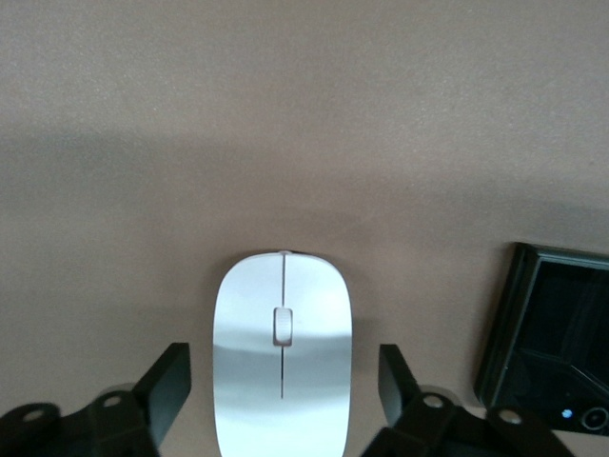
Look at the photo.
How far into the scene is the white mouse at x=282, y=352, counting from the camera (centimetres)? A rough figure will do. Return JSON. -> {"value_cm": 15}
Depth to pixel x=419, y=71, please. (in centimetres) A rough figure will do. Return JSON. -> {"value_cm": 14}
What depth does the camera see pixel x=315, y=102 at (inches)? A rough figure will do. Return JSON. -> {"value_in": 6}
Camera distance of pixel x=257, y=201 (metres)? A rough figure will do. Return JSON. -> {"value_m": 0.15}
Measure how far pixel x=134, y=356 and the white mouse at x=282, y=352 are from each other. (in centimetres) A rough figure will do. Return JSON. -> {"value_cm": 7}
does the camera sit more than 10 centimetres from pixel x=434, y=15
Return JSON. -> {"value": true}
